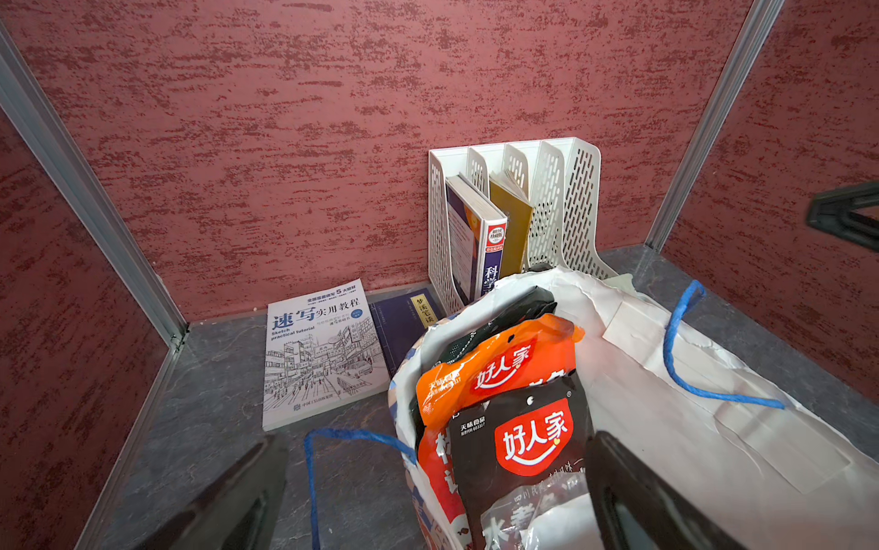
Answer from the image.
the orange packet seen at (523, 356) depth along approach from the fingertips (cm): 17.2
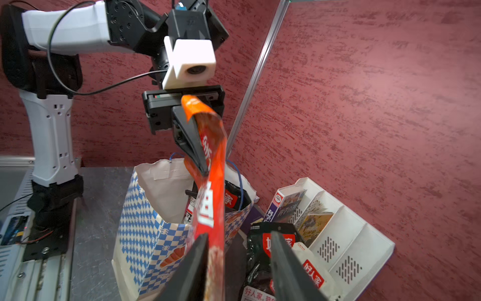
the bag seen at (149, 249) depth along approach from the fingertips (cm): 12.8
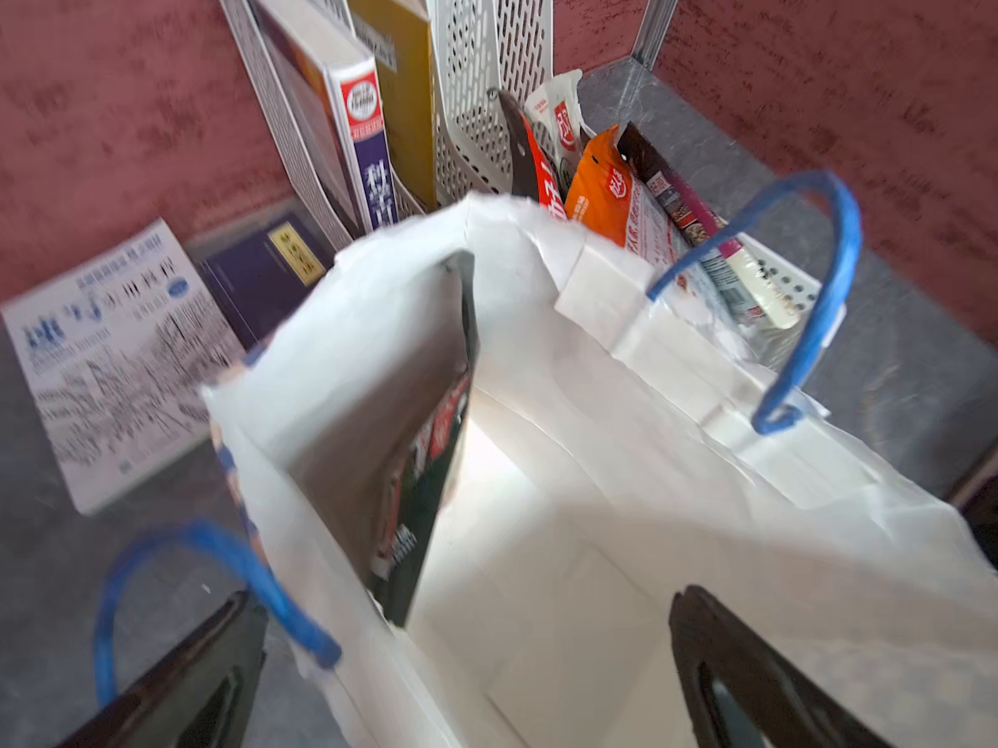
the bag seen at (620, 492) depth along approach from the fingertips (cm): 19.1
